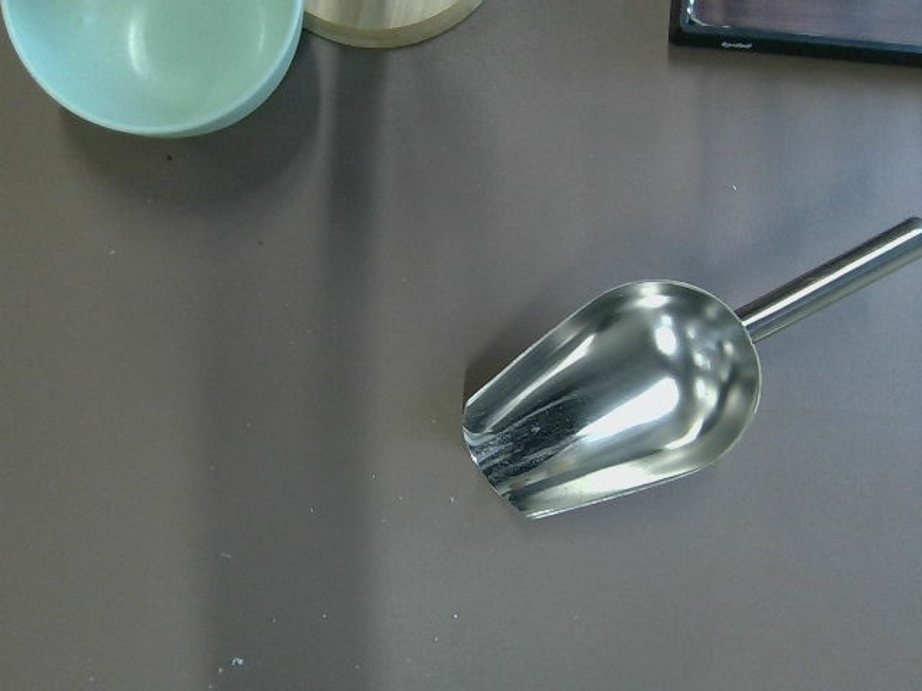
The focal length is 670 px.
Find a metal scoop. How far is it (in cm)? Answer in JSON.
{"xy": [628, 399], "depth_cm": 33.0}
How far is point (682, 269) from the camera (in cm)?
35.7
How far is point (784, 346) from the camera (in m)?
0.358
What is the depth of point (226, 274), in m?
0.352
